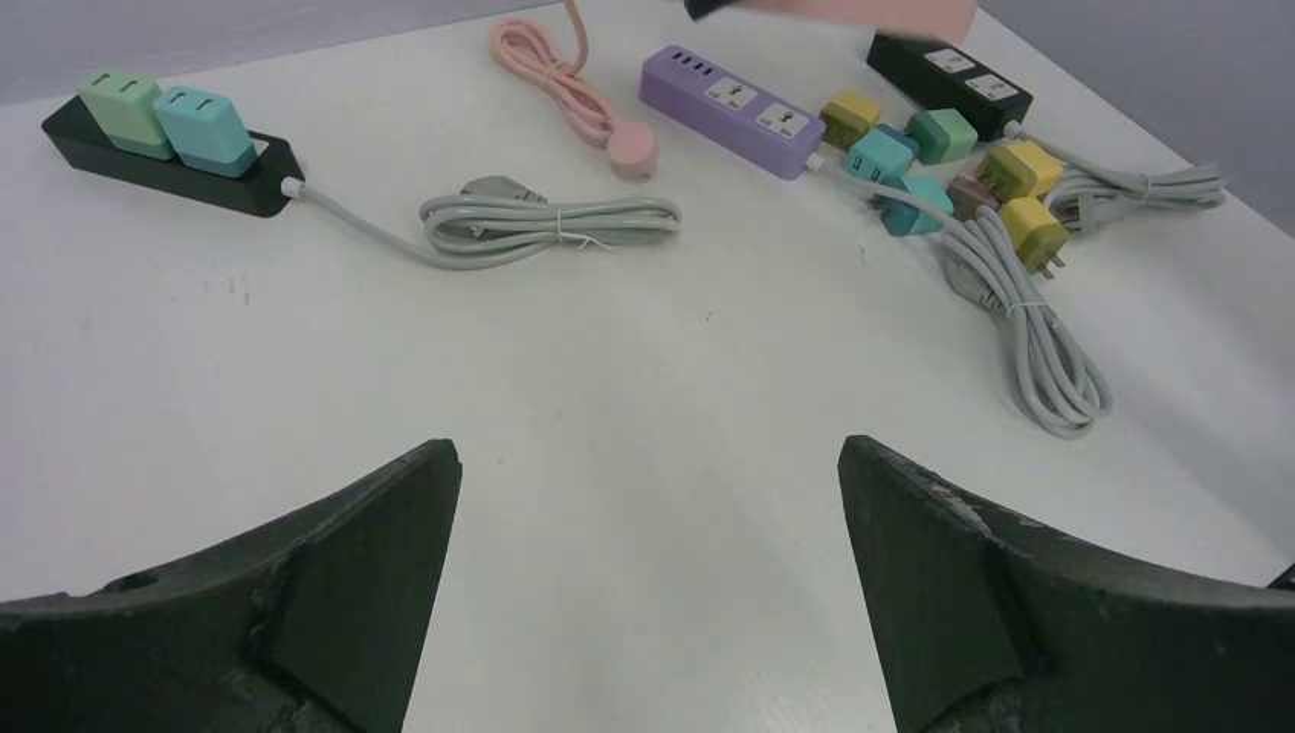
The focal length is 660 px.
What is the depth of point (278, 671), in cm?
7.8
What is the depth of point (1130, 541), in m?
0.385
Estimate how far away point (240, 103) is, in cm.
51.3
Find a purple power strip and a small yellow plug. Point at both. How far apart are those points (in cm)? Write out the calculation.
Purple power strip: pixel (689, 90), depth ≈ 53.2 cm
Small yellow plug: pixel (1017, 174), depth ≈ 48.0 cm
Gap in the image plane ≈ 25.2 cm
Depth gap = 53.2 - 48.0 = 5.2 cm
Straight-line distance = √(gap in the image plane² + depth gap²) = √(25.2² + 5.2²) = 25.7 cm
